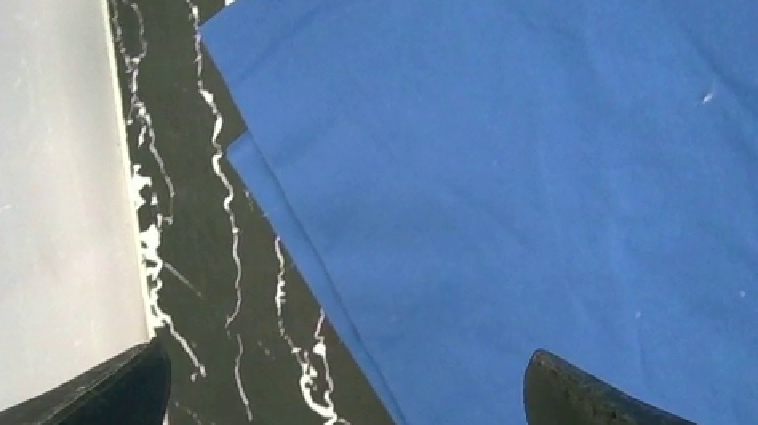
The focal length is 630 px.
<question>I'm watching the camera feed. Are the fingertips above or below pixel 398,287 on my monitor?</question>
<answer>The fingertips appear below pixel 398,287 in the 2D image.</answer>
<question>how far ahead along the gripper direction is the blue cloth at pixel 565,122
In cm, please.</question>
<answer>15.4cm along the approach axis.</answer>
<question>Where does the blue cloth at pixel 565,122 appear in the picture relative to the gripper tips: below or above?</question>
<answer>In the picture, the blue cloth at pixel 565,122 is above the gripper tips.</answer>
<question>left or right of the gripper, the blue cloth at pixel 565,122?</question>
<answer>From what I can see, right.</answer>
